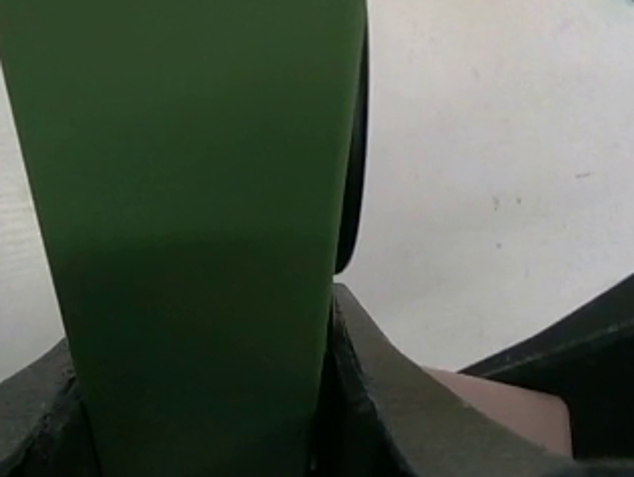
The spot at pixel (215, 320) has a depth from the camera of 0.083m.
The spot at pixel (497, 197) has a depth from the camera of 0.391m.
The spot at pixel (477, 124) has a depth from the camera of 0.390m.
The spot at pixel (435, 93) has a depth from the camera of 0.379m.
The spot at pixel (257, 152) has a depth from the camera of 0.069m.
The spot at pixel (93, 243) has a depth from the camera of 0.074m.
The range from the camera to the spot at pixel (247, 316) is 0.083m.
